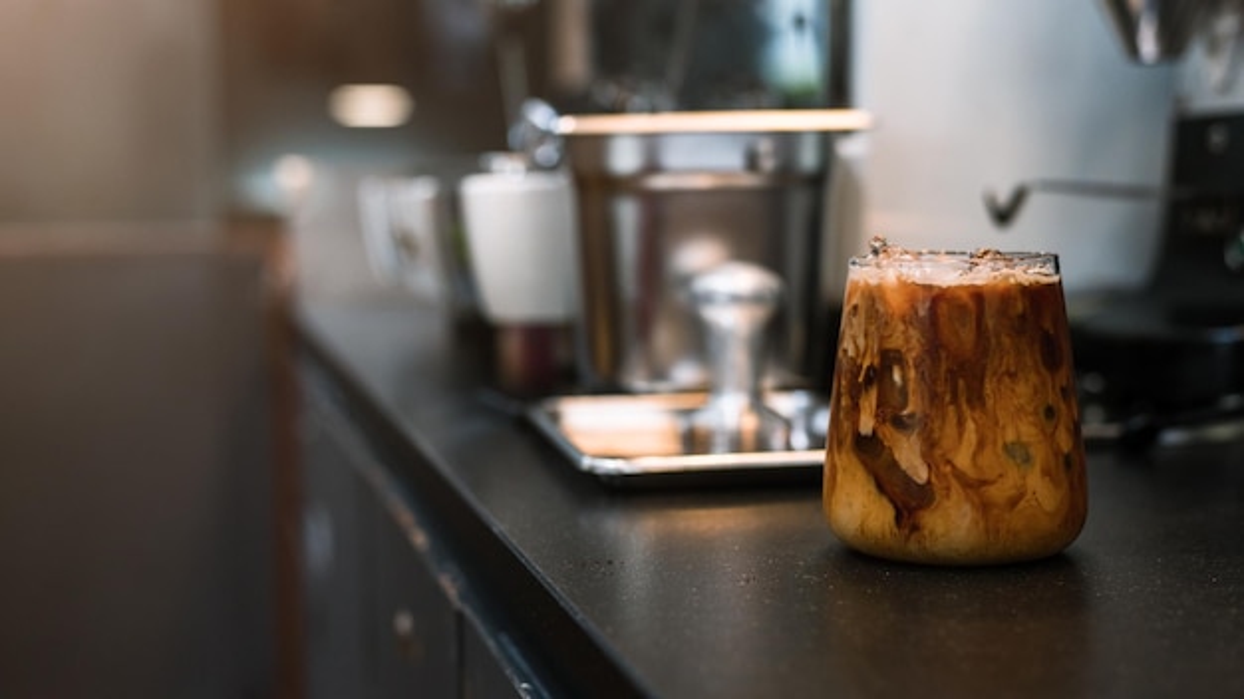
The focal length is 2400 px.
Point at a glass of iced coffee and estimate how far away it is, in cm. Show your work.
Position in the image: (952, 412)
Edges: (948, 253), (960, 562)
Apparent span = √((960 − 948)² + (562 − 253)²) = 309 px
True span ≈ 10.5 cm
Distance = focal length × true span / apparent span = 2400 × 10.5 / 309 = 81.6 cm
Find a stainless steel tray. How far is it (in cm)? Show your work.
Position in the image: (662, 431)
Edges: (527, 416), (821, 447)
Apparent span = √((821 − 527)² + (447 − 416)²) = 296 px
True span ≈ 12.5 cm
Distance = focal length × true span / apparent span = 2400 × 12.5 / 296 = 101.4 cm
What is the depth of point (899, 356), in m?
0.817
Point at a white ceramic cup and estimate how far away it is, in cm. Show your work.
Position in the image: (521, 245)
Edges: (505, 173), (539, 322)
Apparent span = √((539 − 505)² + (322 − 173)²) = 153 px
True span ≈ 8.1 cm
Distance = focal length × true span / apparent span = 2400 × 8.1 / 153 = 127.1 cm
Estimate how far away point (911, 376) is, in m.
0.813
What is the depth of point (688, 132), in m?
1.125
